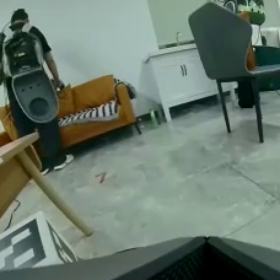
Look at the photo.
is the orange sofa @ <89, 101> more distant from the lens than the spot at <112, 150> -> yes
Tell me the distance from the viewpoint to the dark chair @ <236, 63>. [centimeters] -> 81.1 cm
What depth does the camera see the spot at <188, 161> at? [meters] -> 1.030 m
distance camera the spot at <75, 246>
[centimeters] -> 71.8 cm
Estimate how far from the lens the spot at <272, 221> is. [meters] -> 0.436 m
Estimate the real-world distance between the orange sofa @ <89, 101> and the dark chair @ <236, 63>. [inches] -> 67.2 in
